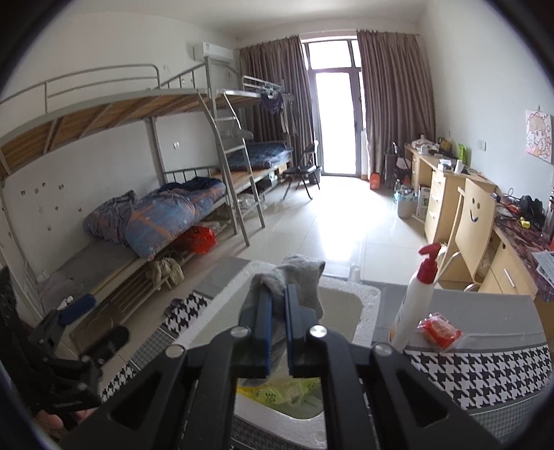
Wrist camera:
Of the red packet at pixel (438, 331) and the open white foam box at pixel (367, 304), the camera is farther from the red packet.
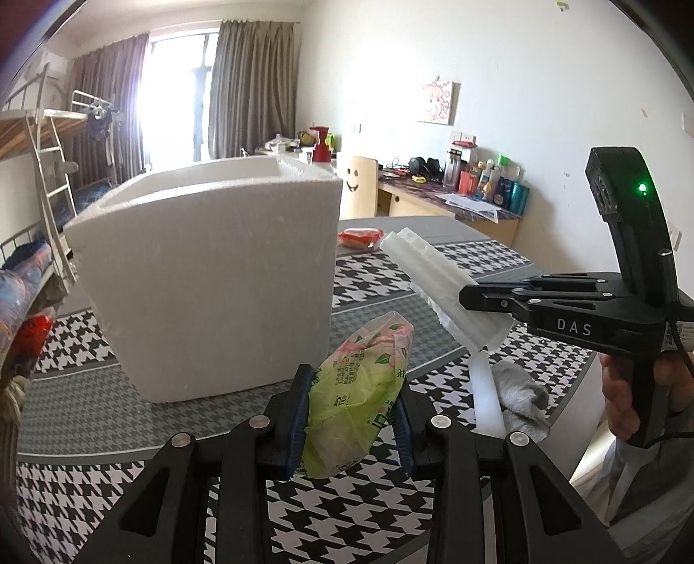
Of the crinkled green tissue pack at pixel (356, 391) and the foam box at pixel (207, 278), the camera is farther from the foam box.
